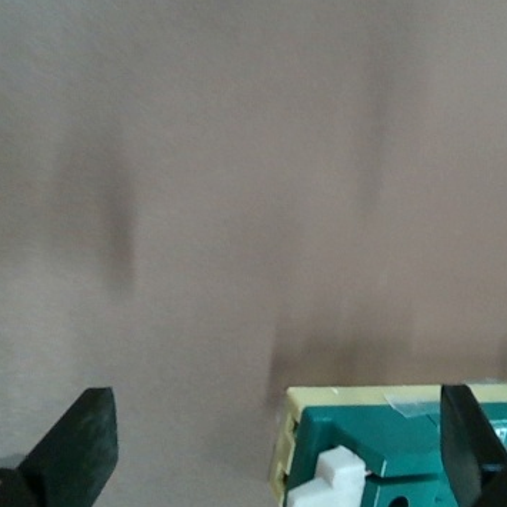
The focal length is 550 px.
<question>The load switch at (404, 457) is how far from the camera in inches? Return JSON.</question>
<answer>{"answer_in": 7.6}</answer>
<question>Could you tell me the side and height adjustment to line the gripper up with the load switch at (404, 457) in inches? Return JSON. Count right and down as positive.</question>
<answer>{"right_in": 1.7, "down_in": 1.4}</answer>
